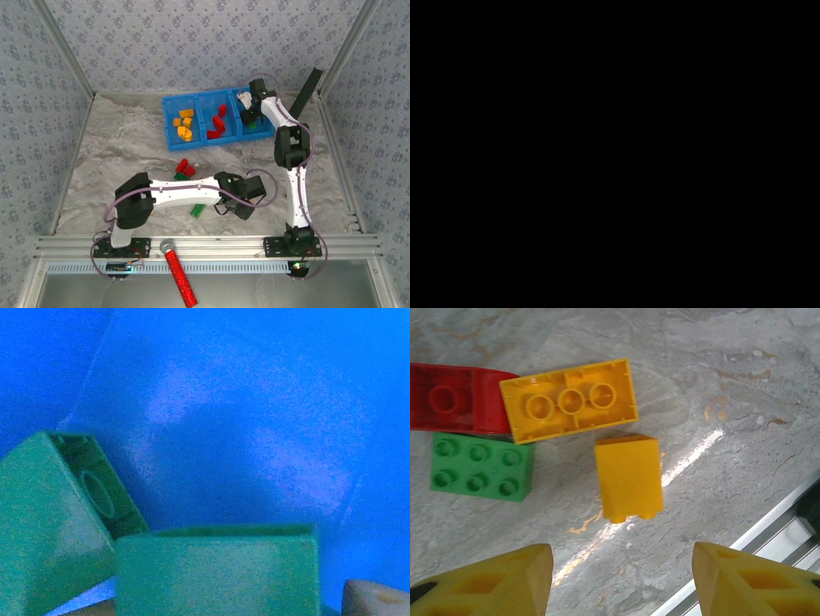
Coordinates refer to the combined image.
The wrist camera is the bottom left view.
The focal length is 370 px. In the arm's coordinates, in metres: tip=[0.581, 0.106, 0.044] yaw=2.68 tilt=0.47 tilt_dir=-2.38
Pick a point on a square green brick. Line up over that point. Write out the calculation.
Square green brick: pixel (217, 607)
Going straight down, the gripper lands at: (260, 599)
Error right in the image ≈ -0.012 m
Error up in the image ≈ 0.014 m (as if seen from straight overhead; perspective puts the point's pixel below the landing spot)
Image right, in the arm's axes = (cos(yaw), sin(yaw)) = (cos(2.68), sin(2.68)) = (-0.895, 0.445)
Image up, in the arm's axes = (-sin(yaw), cos(yaw)) = (-0.445, -0.895)
Move = error right · image right + error up · image up = -0.012 · (-0.895, 0.445) + 0.014 · (-0.445, -0.895) = (0.005, -0.018) m
New position = tip + move = (0.581, 0.106) + (0.005, -0.018) = (0.586, 0.088) m
Length of the move = √(0.005² + (-0.018)²) = 0.019 m
Lined up already (within 0.02 m)? 0.019 < 0.02, so yes
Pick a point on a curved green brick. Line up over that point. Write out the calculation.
Curved green brick: pixel (32, 535)
Going straight down, the gripper lands at: (260, 599)
Error right in the image ≈ -0.051 m
Error up in the image ≈ 0.020 m
Image right, in the arm's axes = (cos(yaw), sin(yaw)) = (cos(2.68), sin(2.68)) = (-0.895, 0.445)
Image up, in the arm's axes = (-sin(yaw), cos(yaw)) = (-0.445, -0.895)
Move = error right · image right + error up · image up = -0.051 · (-0.895, 0.445) + 0.020 · (-0.445, -0.895) = (0.037, -0.041) m
New position = tip + move = (0.581, 0.106) + (0.037, -0.041) = (0.618, 0.065) m
Length of the move = √(0.037² + (-0.041)²) = 0.055 m
Lined up already (within 0.02 m)? 0.055 ≥ 0.02, so no
